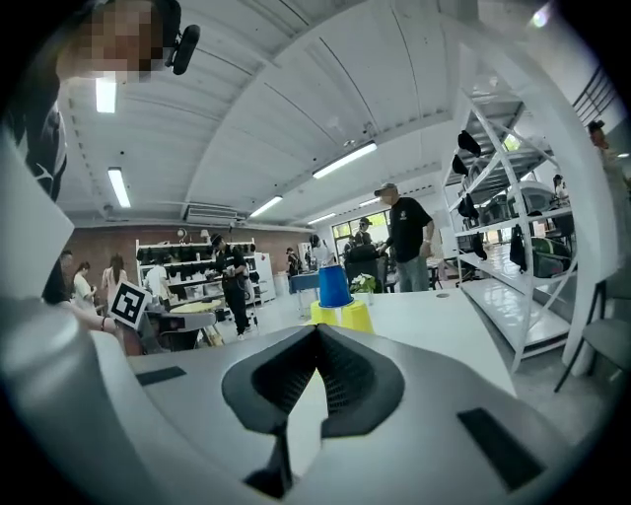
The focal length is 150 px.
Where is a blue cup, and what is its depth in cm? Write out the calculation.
Pixel: (333, 286)
Opposite edges: (329, 267), (337, 306)
Size in the image = sqrt((337 - 329)^2 + (306 - 267)^2) = 40 px
Real size: about 7.8 cm
Distance = focal length * real size / size in the image = 150 * 7.8 / 40 = 29.2 cm
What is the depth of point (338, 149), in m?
2.40
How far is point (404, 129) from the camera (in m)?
1.79
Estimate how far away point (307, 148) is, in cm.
225.5
